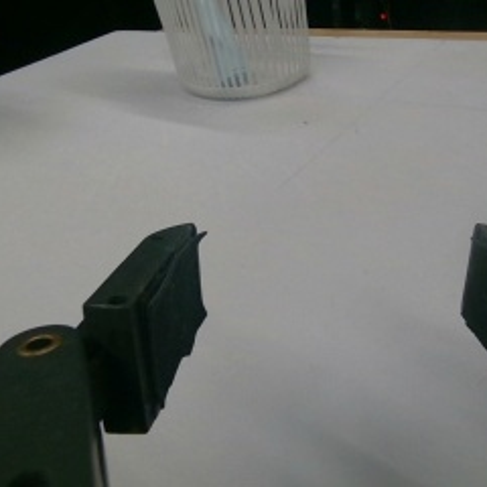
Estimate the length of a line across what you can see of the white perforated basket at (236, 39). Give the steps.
Actual span ≈ 11.6 cm
Edge pixels: (171, 49), (307, 49)
Apparent span = 307 − 171 = 136 px
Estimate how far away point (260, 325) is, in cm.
17.7
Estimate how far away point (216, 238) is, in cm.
22.6
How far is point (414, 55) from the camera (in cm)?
39.8
